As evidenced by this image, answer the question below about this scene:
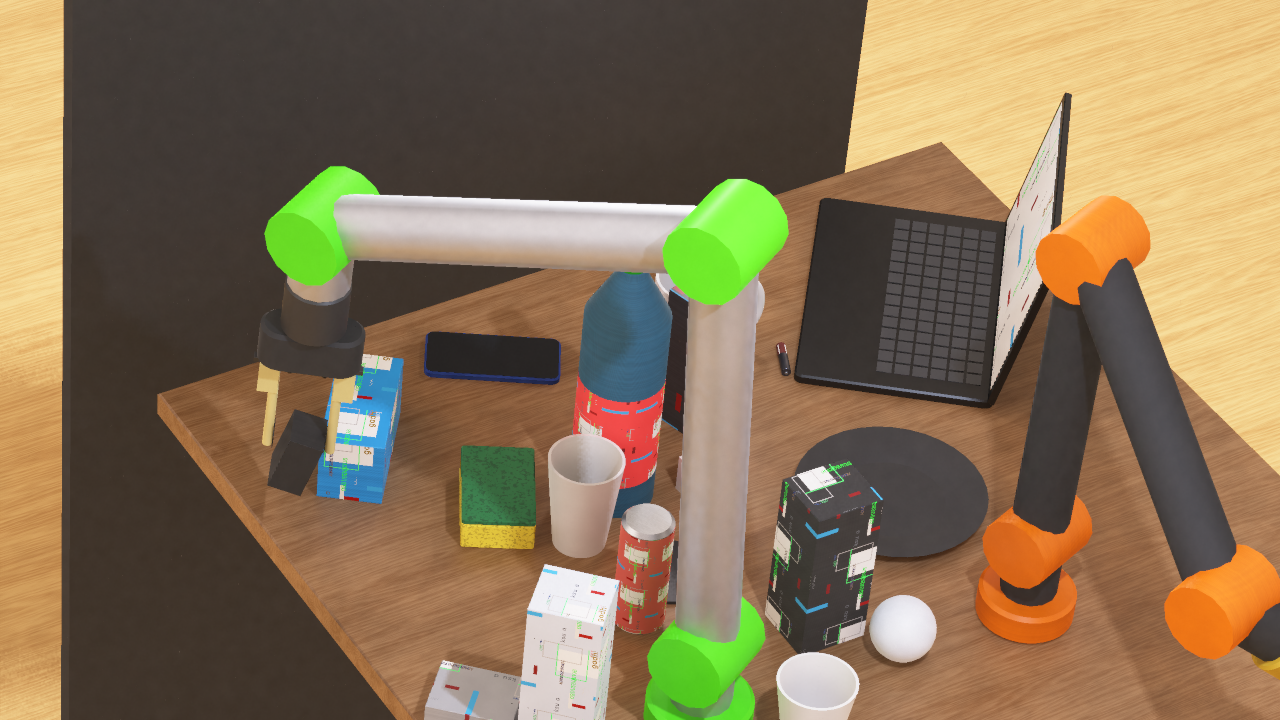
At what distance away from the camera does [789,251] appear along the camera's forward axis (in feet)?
17.264

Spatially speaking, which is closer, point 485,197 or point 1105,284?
point 1105,284

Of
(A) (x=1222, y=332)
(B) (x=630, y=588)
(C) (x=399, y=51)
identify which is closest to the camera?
(B) (x=630, y=588)

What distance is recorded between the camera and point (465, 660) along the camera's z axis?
473.1cm

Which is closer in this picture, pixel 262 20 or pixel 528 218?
pixel 528 218

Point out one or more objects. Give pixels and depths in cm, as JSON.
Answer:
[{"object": "laptop", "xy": [929, 291], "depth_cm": 520.8}, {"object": "block", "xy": [297, 452], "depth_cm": 475.0}]

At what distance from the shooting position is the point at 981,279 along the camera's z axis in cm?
523.1

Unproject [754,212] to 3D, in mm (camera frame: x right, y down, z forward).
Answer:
(102, -131, 4307)

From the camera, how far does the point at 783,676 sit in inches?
183.30

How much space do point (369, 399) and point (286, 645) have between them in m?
0.801

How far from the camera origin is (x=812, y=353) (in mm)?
5114

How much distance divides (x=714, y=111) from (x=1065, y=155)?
524 mm

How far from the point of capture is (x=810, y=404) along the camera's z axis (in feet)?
16.629

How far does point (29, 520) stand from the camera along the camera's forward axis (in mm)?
6196

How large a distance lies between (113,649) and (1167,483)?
151.6 cm

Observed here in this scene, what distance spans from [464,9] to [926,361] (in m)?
0.620

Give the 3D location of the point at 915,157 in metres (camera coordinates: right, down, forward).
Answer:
(0.308, -0.226, 5.409)

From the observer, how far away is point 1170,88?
7108mm
